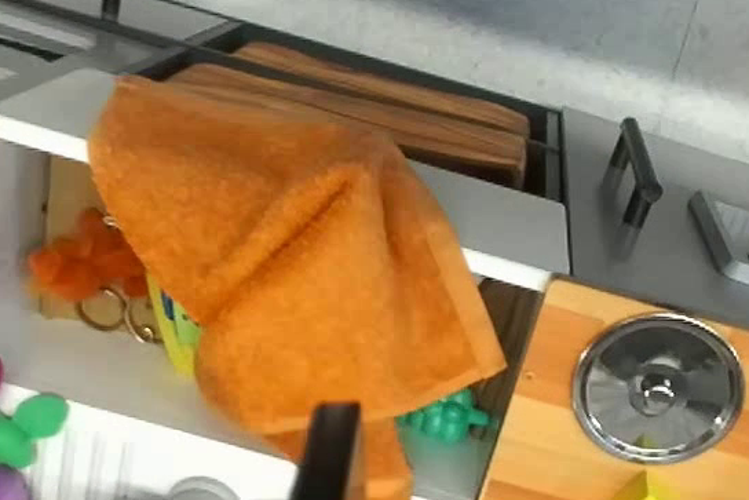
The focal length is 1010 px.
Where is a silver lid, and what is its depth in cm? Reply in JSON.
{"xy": [656, 375], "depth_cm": 58.3}
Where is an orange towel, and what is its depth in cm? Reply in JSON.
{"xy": [277, 212], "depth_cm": 55.3}
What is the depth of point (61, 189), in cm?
67.1
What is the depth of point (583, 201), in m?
0.760
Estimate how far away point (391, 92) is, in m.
0.980
